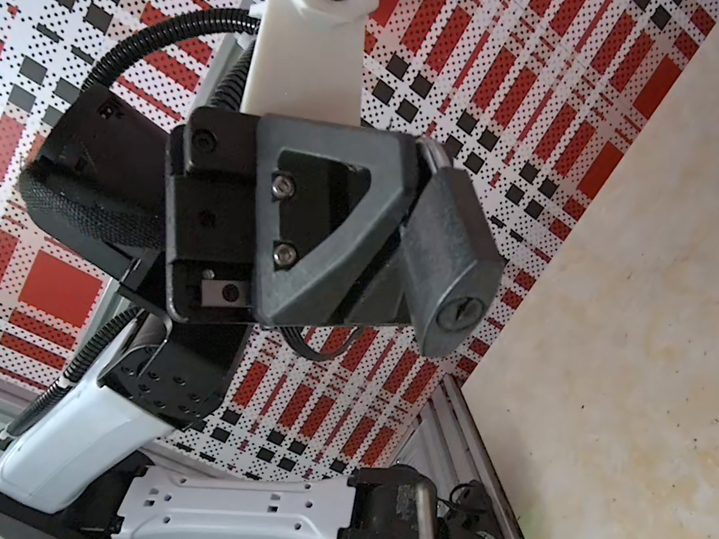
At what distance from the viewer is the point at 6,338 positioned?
73.1 cm

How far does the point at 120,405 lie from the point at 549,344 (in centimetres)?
42.3

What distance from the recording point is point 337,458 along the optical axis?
2.657ft

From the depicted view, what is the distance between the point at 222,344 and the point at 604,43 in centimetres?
59.2

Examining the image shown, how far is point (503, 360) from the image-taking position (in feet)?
2.15

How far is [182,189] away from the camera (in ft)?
0.65

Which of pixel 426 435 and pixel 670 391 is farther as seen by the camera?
pixel 426 435

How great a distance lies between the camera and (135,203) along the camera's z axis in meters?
0.26

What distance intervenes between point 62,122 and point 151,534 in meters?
0.33

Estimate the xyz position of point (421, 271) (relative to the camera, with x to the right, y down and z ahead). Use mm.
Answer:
(15, 1, 124)

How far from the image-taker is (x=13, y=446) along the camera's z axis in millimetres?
432

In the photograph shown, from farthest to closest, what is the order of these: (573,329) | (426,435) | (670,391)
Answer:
(426,435) → (573,329) → (670,391)

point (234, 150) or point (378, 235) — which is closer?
point (378, 235)

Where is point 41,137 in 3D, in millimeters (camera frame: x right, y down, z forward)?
(-336, -128, 669)

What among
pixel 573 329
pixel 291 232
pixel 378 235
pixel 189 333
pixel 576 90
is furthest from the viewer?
pixel 576 90

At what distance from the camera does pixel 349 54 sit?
0.23 m

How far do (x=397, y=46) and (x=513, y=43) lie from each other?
0.450 feet

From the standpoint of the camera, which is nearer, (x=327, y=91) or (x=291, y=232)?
(x=291, y=232)

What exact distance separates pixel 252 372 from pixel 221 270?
0.57 metres

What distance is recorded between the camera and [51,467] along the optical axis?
0.41 meters

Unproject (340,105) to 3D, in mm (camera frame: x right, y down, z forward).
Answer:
(-6, -60, 234)

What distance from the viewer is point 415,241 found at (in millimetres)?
130

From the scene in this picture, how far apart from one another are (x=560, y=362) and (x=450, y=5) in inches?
15.54
